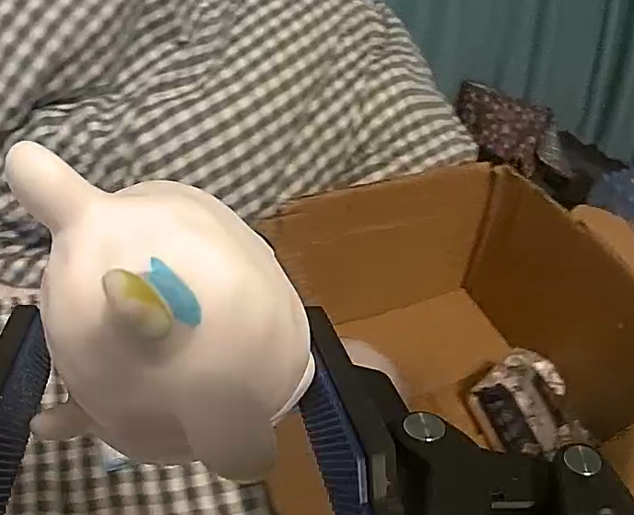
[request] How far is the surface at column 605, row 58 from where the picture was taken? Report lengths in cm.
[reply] The camera is 204.8 cm from the surface at column 605, row 58.
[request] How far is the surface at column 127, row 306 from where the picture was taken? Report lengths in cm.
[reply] The camera is 7.8 cm from the surface at column 127, row 306.
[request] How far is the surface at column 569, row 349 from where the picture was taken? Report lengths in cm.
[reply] The camera is 45.5 cm from the surface at column 569, row 349.
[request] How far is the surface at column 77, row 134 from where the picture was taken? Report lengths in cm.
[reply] The camera is 46.9 cm from the surface at column 77, row 134.
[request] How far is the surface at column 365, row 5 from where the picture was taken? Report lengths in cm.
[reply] The camera is 66.4 cm from the surface at column 365, row 5.
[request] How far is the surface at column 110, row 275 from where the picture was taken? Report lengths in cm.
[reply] The camera is 8.0 cm from the surface at column 110, row 275.
